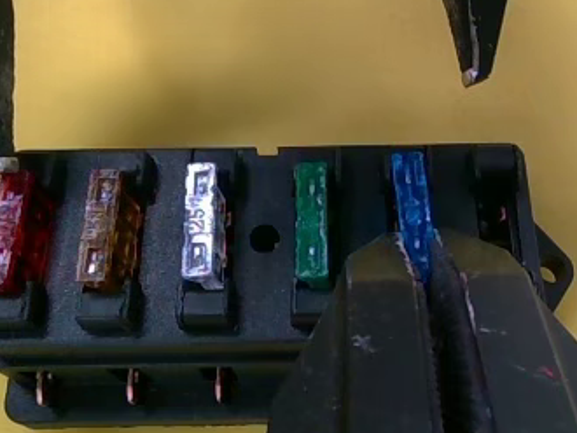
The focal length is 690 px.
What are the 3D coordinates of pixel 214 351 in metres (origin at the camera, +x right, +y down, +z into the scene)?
(-0.011, 0.021, 0.107)

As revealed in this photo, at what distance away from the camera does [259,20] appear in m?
0.163

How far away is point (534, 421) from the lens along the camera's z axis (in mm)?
59

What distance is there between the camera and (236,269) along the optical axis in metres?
0.110

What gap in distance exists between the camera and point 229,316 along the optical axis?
0.105m

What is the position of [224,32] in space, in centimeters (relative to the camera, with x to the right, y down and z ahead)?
(-1.5, -4.3, 16.2)

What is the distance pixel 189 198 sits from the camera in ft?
0.359

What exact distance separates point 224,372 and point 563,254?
0.217 ft

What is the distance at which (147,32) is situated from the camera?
0.163 meters

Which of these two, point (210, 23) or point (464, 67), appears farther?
point (210, 23)

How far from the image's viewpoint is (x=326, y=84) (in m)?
0.154

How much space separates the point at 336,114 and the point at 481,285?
0.271ft

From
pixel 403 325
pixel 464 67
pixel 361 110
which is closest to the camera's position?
pixel 403 325

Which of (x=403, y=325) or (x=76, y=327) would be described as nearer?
(x=403, y=325)

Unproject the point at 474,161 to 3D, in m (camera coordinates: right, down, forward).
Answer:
(0.032, -0.009, 0.117)

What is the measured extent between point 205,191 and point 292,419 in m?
0.052

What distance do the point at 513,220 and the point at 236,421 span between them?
0.189ft

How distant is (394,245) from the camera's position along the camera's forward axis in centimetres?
9.6

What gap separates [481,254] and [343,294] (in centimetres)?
2.0

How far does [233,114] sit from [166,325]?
0.060 metres

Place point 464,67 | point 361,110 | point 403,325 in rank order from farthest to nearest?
point 361,110 → point 464,67 → point 403,325

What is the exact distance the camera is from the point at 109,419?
120 millimetres
